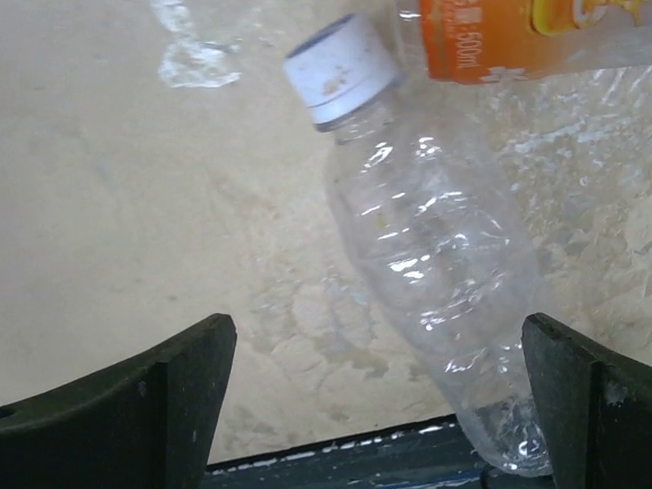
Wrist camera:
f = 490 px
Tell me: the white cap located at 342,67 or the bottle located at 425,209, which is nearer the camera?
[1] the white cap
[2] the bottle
[1] the white cap

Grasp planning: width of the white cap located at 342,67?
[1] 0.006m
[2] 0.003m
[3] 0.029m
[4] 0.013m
[3] 0.029m

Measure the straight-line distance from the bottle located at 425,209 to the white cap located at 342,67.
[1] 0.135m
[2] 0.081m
[2] 0.081m

